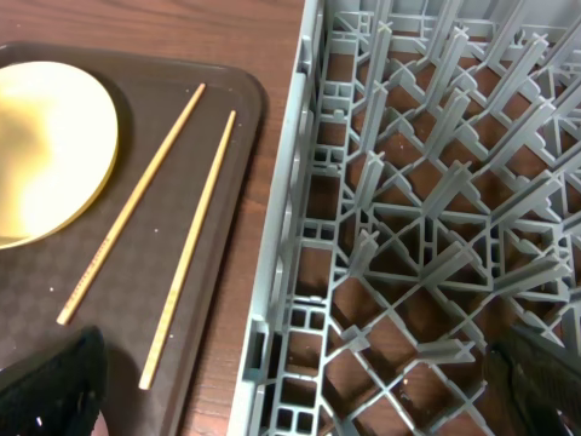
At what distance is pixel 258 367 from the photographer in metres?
0.209

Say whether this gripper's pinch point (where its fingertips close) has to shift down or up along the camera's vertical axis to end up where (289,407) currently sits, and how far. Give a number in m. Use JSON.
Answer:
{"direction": "down", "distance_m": 0.088}

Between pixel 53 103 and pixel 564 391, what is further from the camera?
pixel 53 103

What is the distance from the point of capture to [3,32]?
16.55 inches

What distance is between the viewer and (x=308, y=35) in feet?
0.877

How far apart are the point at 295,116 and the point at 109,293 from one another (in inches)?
7.96

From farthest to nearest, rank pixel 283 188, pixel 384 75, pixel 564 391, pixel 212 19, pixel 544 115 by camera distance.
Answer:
pixel 212 19
pixel 384 75
pixel 544 115
pixel 283 188
pixel 564 391

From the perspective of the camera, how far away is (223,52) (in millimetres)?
394

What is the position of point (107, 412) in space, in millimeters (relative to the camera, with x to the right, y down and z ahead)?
(-39, 41, 83)

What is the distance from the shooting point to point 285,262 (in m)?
0.243

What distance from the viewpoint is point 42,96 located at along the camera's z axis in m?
0.371

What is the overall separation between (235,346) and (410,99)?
0.257 meters

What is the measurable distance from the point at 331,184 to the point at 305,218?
3.8 cm

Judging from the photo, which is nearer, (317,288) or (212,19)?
(317,288)

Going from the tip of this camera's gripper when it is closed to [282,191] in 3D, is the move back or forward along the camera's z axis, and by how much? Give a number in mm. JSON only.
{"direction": "forward", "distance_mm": 132}

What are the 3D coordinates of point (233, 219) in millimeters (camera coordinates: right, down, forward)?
(-48, 1, 328)

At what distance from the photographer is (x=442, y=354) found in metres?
0.248

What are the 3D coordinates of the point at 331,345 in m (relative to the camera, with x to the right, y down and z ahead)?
(0.028, 0.090, 0.276)

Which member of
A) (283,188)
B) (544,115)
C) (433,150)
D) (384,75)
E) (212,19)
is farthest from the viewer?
(212,19)

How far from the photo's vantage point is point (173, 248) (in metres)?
0.320

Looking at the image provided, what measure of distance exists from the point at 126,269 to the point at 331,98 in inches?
8.83

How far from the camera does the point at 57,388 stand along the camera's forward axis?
66 mm

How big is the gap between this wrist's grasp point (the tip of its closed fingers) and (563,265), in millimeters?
187

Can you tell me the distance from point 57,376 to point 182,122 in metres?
0.316

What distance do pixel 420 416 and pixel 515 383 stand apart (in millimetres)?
222

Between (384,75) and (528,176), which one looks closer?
(528,176)

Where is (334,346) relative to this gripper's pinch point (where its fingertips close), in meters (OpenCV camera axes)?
(0.031, 0.056, 0.180)
